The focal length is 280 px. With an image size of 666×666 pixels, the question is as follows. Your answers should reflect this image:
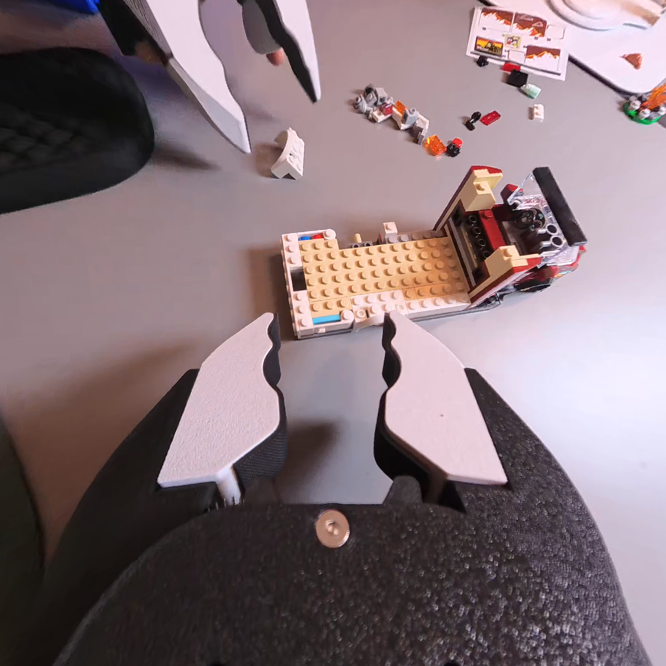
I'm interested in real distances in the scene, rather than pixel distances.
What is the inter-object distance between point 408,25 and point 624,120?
22.5 cm

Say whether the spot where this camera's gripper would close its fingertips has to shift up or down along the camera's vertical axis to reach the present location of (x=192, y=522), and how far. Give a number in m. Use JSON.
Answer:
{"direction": "down", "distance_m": 0.043}

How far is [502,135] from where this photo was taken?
243 mm

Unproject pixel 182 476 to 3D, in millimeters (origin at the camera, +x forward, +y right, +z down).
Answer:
(62, -33, 32)

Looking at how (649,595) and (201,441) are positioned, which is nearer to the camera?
(201,441)

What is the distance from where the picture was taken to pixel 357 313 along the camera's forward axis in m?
0.161

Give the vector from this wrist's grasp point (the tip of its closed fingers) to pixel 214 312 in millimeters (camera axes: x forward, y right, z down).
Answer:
(33, -74, -4)

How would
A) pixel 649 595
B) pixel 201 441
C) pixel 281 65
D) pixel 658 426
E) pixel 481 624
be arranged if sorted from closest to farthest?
pixel 481 624, pixel 201 441, pixel 649 595, pixel 658 426, pixel 281 65

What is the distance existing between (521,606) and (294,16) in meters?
0.272

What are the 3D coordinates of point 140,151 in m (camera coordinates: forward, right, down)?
(0.200, -0.138, -0.130)

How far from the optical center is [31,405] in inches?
6.03

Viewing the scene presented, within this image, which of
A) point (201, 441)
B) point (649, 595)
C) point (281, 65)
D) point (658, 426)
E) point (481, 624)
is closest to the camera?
point (481, 624)

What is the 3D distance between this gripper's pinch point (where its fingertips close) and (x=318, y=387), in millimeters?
48

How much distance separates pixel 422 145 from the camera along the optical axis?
0.763ft

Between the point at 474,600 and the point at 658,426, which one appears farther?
the point at 658,426

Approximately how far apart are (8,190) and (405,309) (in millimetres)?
261

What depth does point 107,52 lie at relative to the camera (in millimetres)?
238

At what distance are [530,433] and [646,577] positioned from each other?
0.573 feet

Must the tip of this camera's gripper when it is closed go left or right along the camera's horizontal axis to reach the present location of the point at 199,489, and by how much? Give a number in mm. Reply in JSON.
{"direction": "left", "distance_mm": 28}

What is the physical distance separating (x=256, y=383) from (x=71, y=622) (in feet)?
0.178

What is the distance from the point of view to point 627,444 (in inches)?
6.67

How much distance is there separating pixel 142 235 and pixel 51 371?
3.88 inches

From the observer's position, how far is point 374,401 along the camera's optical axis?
16.7cm

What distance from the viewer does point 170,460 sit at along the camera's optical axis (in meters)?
0.065

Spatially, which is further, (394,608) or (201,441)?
(201,441)

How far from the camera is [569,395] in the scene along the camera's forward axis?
0.176 metres

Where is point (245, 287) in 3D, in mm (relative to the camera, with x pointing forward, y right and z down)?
(184, -57, -30)
